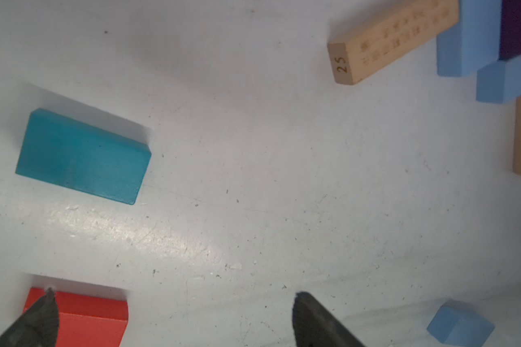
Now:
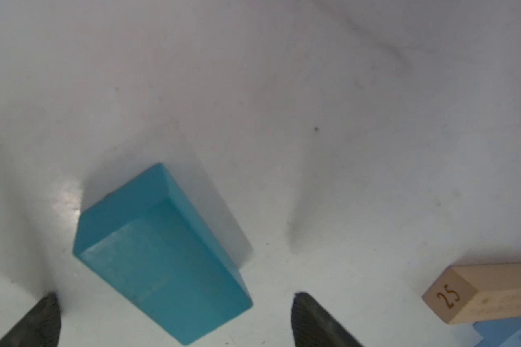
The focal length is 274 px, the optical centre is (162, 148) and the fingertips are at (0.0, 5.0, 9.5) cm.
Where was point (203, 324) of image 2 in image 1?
[130, 183]
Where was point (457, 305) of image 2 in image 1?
[347, 65]
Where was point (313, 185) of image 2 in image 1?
[139, 61]
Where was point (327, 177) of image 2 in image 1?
[143, 51]
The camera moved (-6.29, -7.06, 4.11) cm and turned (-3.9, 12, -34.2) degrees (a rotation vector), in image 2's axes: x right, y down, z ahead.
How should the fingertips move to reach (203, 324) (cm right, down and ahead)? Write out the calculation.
Same point in image 1: (130, 183)
Lens distortion: small
With the camera's turn undone = (130, 183) rotated by (3.9, -12, 34.2) degrees = (63, 124)
Disparity in y = 124 − 324 = -200 px
Pixels from centre = 124 − 148 = -24 px
Depth = (focal length × move down − pixels from centre × move ahead) ÷ disparity = (274 × (-7.06) − (-24) × 4.11) ÷ (-200) = (-1934.44 − (-98.64)) ÷ (-200) = -1835.8 ÷ (-200) = 9.2 cm
Right of the camera ≈ 1.4 cm
Down from the camera ≈ 5.5 cm
Offset = (right, down, depth) − fingertips = (1.4, 5.5, 9.2) − (0.0, 5.0, 9.5) = (1.4, 0.5, -0.3) cm
Between the fingers? yes
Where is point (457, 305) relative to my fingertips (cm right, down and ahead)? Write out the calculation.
Same point in image 1: (347, 65)
Lens distortion: small
With the camera's turn undone = (347, 65) rotated by (3.9, -12, 34.2) degrees = (294, 147)
Disparity in x = 294 − 457 = -163 px
Pixels from centre = 294 − 162 = 132 px
Depth = (focal length × move right − pixels from centre × move ahead) ÷ disparity = (274 × (-6.29) − 132 × 4.11) ÷ (-163) = (-1723.46 − 542.52) ÷ (-163) = -2265.98 ÷ (-163) = 13.9 cm
Right of the camera ≈ 15.0 cm
Down from the camera ≈ 7.5 cm
Offset = (right, down, depth) − fingertips = (15.0, 7.5, 13.9) − (0.0, 5.0, 9.5) = (15.0, 2.5, 4.4) cm
Between the fingers? no
